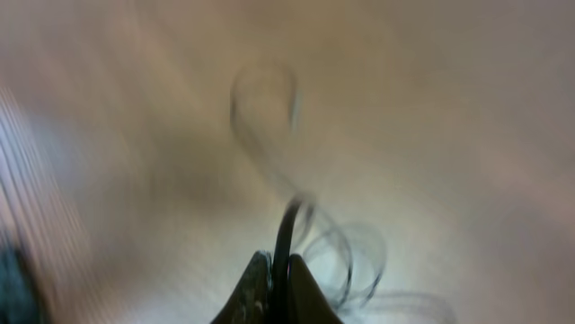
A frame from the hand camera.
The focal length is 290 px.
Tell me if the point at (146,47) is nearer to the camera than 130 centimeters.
Yes
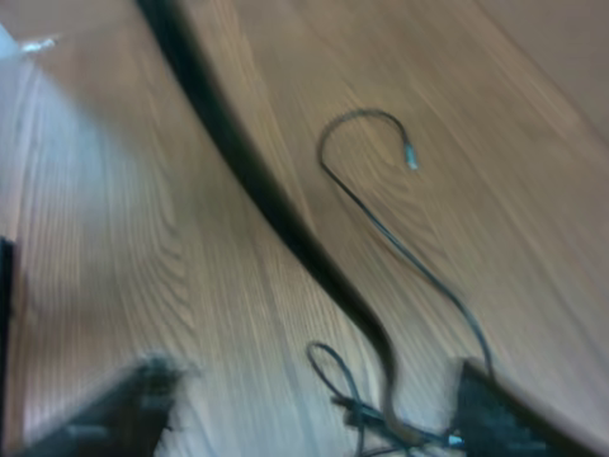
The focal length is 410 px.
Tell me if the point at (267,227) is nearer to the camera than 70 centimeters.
Yes
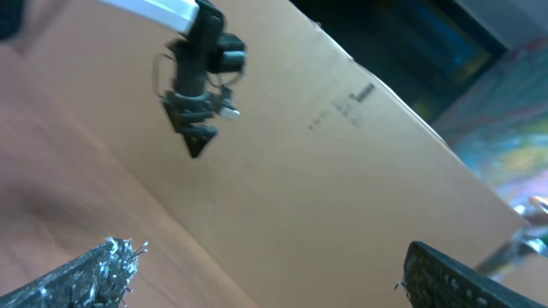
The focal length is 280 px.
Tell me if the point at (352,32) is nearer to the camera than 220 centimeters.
No
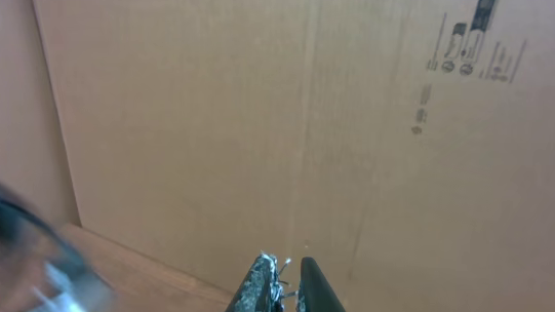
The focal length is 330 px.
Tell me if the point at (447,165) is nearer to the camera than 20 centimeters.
No
